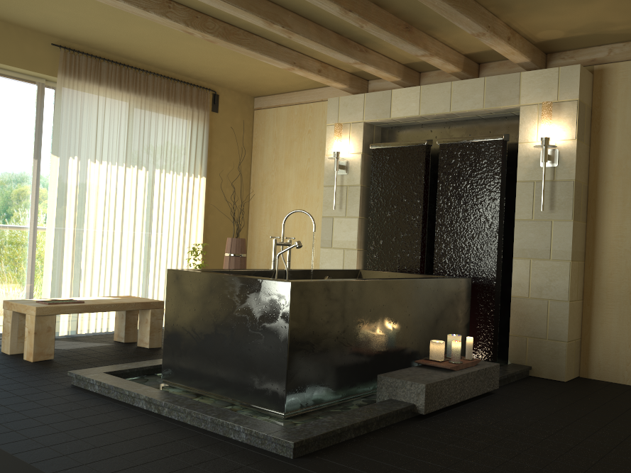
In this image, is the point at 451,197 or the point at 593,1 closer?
the point at 593,1

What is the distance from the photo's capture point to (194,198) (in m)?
6.80

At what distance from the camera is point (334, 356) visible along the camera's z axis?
3.65 meters

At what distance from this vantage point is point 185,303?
3896mm

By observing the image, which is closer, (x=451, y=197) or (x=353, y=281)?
(x=353, y=281)

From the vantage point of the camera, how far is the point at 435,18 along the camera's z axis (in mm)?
4618

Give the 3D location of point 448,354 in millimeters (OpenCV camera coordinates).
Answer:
(894, 789, 4186)

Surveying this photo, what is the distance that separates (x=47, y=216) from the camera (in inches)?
220

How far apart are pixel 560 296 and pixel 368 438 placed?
2364 mm

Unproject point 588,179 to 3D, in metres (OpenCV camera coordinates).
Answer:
(2.18, -0.46, 4.98)

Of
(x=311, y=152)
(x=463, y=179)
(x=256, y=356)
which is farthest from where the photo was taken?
(x=311, y=152)

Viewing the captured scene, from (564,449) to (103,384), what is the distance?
8.40 feet

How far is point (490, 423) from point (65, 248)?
4.03 m

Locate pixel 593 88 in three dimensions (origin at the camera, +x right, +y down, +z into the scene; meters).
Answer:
(2.23, -1.19, 4.99)

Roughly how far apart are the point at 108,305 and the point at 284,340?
2240mm

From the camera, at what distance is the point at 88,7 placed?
4823 mm

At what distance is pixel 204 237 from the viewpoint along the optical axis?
6984 millimetres

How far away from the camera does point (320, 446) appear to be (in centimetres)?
293

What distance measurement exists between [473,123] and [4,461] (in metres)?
4.48

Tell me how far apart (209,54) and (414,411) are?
3877mm

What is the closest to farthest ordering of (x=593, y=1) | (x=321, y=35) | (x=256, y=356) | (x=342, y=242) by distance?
(x=256, y=356)
(x=593, y=1)
(x=321, y=35)
(x=342, y=242)

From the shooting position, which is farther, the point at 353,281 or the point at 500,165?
the point at 500,165

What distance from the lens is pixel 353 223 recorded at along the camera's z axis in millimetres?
6069
